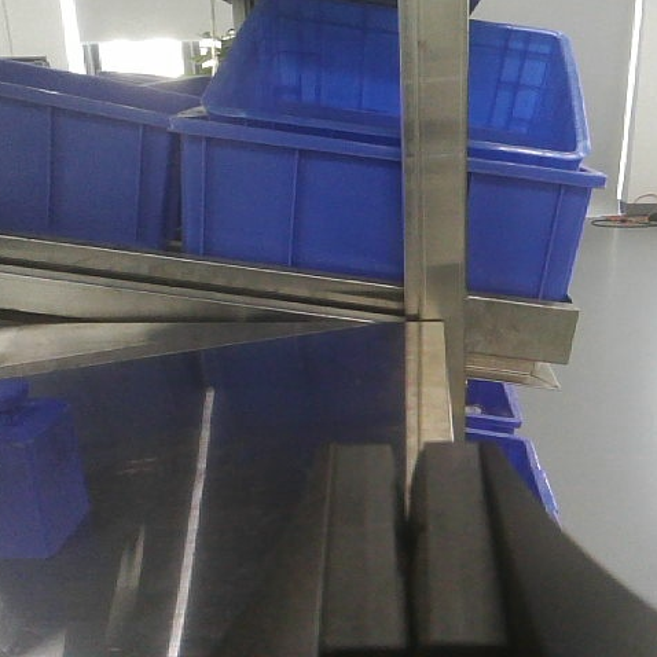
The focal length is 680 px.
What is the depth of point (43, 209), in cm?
79.2
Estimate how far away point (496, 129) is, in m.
1.02
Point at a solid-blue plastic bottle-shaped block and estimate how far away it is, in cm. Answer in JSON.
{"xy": [28, 492], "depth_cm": 34.4}
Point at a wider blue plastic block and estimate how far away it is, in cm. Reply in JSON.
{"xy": [73, 154], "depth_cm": 77.8}
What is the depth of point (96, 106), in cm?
76.3
